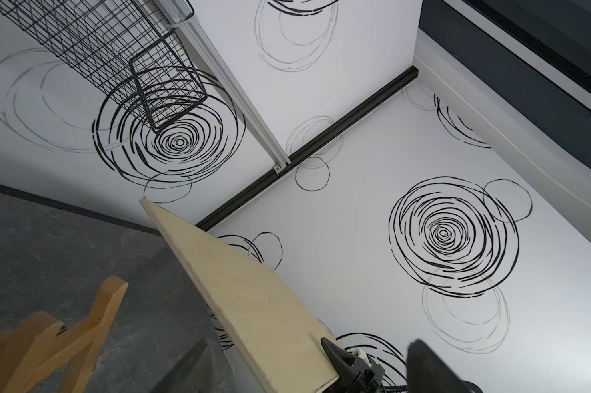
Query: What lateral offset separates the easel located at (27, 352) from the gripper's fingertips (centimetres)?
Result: Left: 17 centimetres.
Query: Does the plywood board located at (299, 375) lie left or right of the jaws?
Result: Left.
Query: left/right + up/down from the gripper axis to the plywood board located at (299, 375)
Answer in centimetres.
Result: Left: 1 centimetre, down: 20 centimetres.
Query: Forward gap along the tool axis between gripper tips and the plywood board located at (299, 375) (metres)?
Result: Roughly 0.11 metres.
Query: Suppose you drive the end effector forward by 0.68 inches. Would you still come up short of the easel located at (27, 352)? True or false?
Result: True.
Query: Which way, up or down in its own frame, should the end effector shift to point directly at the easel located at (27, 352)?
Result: The gripper should go down.
